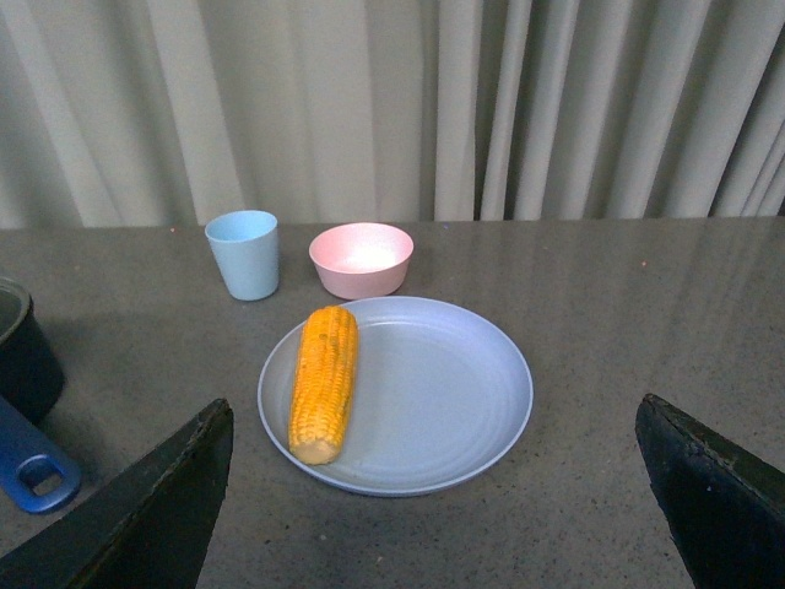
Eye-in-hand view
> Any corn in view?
Yes
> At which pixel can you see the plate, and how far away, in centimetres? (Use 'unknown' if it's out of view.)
(454, 393), 42 cm
